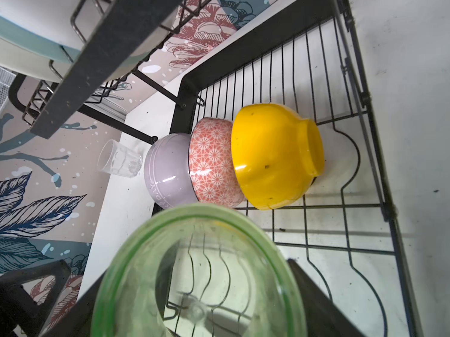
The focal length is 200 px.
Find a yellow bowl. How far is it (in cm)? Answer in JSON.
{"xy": [276, 140], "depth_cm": 17.7}
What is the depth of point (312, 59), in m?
0.290
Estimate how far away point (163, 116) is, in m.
0.570
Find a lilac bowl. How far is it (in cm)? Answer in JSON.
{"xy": [166, 168], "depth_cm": 26.3}
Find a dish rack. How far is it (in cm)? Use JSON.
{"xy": [288, 64], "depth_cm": 31.3}
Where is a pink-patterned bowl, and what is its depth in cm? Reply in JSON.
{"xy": [214, 180], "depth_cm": 21.4}
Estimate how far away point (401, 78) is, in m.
0.216
